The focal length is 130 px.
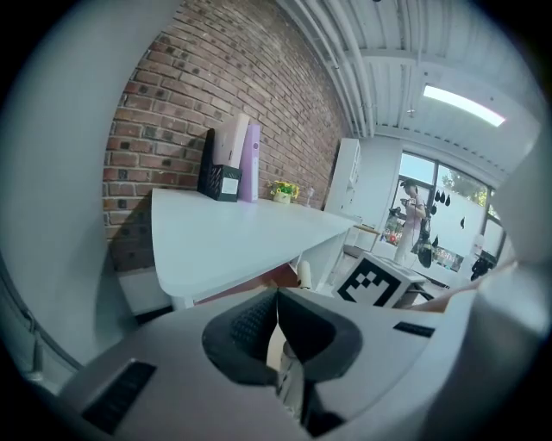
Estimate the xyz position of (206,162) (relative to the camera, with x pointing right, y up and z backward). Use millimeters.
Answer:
(-323, 273, -544)

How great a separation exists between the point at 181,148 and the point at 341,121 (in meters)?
2.515

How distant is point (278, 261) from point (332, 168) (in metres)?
2.336

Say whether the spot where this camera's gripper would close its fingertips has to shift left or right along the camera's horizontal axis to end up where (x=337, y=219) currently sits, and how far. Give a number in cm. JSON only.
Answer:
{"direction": "right", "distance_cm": 43.2}

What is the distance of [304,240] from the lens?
263 millimetres

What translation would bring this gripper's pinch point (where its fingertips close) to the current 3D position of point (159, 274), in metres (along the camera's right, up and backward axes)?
(-0.112, 0.004, 0.020)

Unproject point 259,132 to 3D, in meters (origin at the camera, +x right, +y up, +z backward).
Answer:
(-0.066, 0.369, -0.482)

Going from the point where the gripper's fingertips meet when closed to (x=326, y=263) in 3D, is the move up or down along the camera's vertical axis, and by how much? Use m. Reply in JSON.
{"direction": "down", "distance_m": 0.254}

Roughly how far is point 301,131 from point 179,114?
3.464 feet

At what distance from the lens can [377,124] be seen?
2.256 meters

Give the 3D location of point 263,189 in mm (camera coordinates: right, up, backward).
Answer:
(-90, 236, -992)

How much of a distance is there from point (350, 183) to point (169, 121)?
8.108 feet

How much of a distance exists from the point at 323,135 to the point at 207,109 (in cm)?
149.5

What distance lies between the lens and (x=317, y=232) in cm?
34.9

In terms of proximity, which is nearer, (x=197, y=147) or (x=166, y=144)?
(x=166, y=144)

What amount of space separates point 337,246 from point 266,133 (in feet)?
3.650

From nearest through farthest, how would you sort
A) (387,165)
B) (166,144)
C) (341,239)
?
(166,144) < (341,239) < (387,165)

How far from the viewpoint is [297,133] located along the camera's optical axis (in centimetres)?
107.0

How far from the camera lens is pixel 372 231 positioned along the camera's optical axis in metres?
1.404

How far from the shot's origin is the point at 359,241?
267.9 centimetres

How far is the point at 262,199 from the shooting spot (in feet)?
3.203

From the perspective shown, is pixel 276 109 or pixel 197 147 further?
pixel 276 109

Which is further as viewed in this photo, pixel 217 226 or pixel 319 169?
pixel 319 169

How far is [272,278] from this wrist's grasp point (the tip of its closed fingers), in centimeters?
35.9

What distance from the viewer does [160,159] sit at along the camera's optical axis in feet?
1.423

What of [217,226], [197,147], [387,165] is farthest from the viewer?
[387,165]

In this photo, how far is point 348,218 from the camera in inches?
75.94
